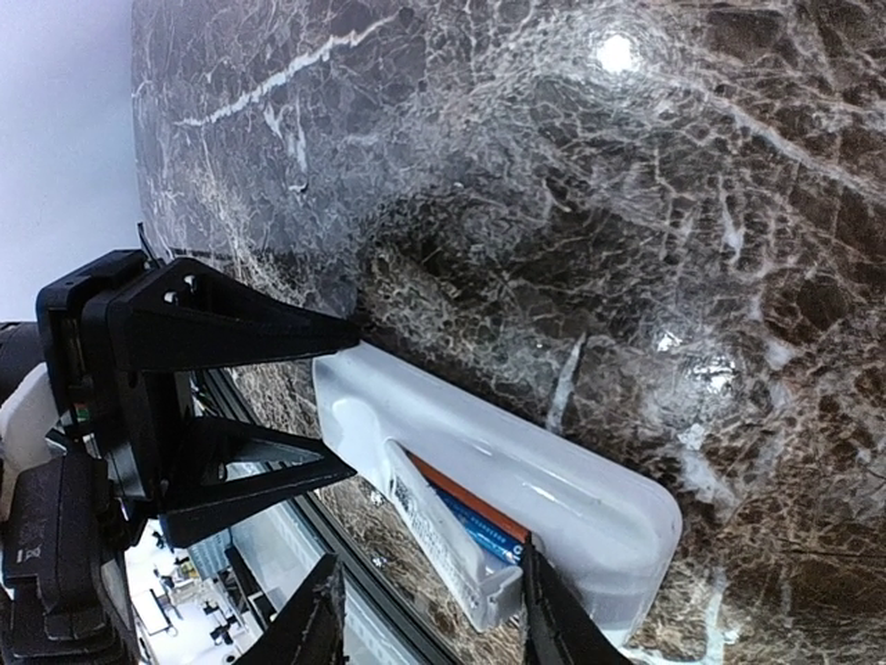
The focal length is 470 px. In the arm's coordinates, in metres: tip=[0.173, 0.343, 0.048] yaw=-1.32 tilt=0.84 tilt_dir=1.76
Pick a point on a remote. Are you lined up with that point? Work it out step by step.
Remote: pixel (554, 485)
Where the gripper would land if it went straight down: (457, 556)
Offset right in the picture: about 0.012 m
Offset up in the picture: about 0.018 m
Picture right, in the arm's axes = (cos(yaw), sin(yaw)) = (cos(-1.32), sin(-1.32)) = (0.248, -0.969)
Picture up, in the arm's axes = (-sin(yaw), cos(yaw)) = (0.969, 0.248)
Move = offset right * picture right + offset up * picture up = 0.012 * (0.248, -0.969) + 0.018 * (0.969, 0.248) = (0.020, -0.007) m
New position = tip + move = (0.173, 0.343) + (0.020, -0.007) = (0.193, 0.336) m
Length of the move = sqrt(0.020^2 + (-0.007)^2) = 0.021 m
Lined up (within 0.02 m)? 0.021 >= 0.02, so no
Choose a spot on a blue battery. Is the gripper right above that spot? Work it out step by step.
Blue battery: pixel (492, 534)
Where the gripper would land if it went straight down: (457, 556)
Offset right in the picture: about 0.003 m
Offset up in the picture: about 0.003 m
Picture right, in the arm's axes = (cos(yaw), sin(yaw)) = (cos(-1.32), sin(-1.32)) = (0.248, -0.969)
Picture up, in the arm's axes = (-sin(yaw), cos(yaw)) = (0.969, 0.248)
Move = offset right * picture right + offset up * picture up = 0.003 * (0.248, -0.969) + 0.003 * (0.969, 0.248) = (0.004, -0.002) m
New position = tip + move = (0.173, 0.343) + (0.004, -0.002) = (0.177, 0.341) m
Length of the move = sqrt(0.004^2 + (-0.002)^2) = 0.004 m
Lined up (within 0.02 m)? 0.004 < 0.02, so yes
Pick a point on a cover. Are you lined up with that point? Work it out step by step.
Cover: pixel (443, 534)
Where the gripper would land if it went straight down: (457, 556)
Offset right in the picture: about -0.006 m
Offset up in the picture: about 0.001 m
Picture right, in the arm's axes = (cos(yaw), sin(yaw)) = (cos(-1.32), sin(-1.32)) = (0.248, -0.969)
Picture up, in the arm's axes = (-sin(yaw), cos(yaw)) = (0.969, 0.248)
Move = offset right * picture right + offset up * picture up = -0.006 * (0.248, -0.969) + 0.001 * (0.969, 0.248) = (-0.001, 0.006) m
New position = tip + move = (0.173, 0.343) + (-0.001, 0.006) = (0.172, 0.349) m
Length of the move = sqrt((-0.001)^2 + 0.006^2) = 0.006 m
Lined up (within 0.02 m)? 0.006 < 0.02, so yes
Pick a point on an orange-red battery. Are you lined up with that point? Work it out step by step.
Orange-red battery: pixel (474, 503)
Where the gripper would land if it went straight down: (457, 556)
Offset right in the picture: about -0.005 m, ignoring height (the point only appears right of the landing spot because of the viewpoint)
Offset up in the picture: about 0.006 m
Picture right, in the arm's axes = (cos(yaw), sin(yaw)) = (cos(-1.32), sin(-1.32)) = (0.248, -0.969)
Picture up, in the arm's axes = (-sin(yaw), cos(yaw)) = (0.969, 0.248)
Move = offset right * picture right + offset up * picture up = -0.005 * (0.248, -0.969) + 0.006 * (0.969, 0.248) = (0.005, 0.006) m
New position = tip + move = (0.173, 0.343) + (0.005, 0.006) = (0.178, 0.349) m
Length of the move = sqrt(0.005^2 + 0.006^2) = 0.008 m
Lined up (within 0.02 m)? 0.008 < 0.02, so yes
